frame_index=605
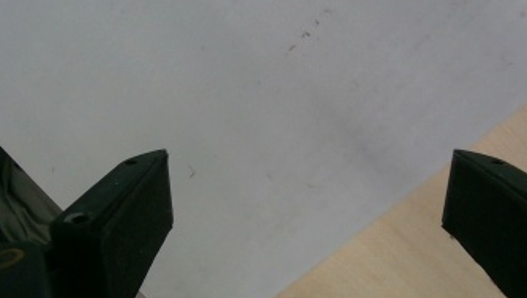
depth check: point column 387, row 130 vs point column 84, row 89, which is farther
point column 84, row 89
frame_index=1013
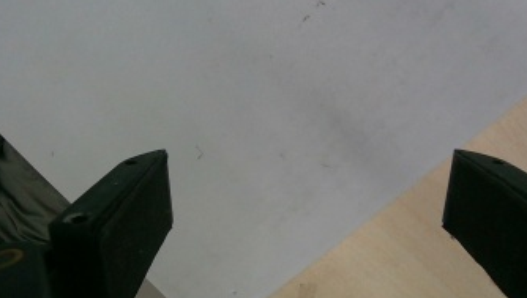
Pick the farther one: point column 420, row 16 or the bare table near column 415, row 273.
the bare table near column 415, row 273
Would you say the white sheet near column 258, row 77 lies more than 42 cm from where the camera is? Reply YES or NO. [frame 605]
NO
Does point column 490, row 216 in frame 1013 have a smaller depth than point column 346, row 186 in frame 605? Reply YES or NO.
YES
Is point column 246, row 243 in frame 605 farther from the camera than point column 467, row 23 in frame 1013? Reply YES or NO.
YES
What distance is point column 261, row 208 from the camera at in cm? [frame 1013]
approx. 22.4 cm
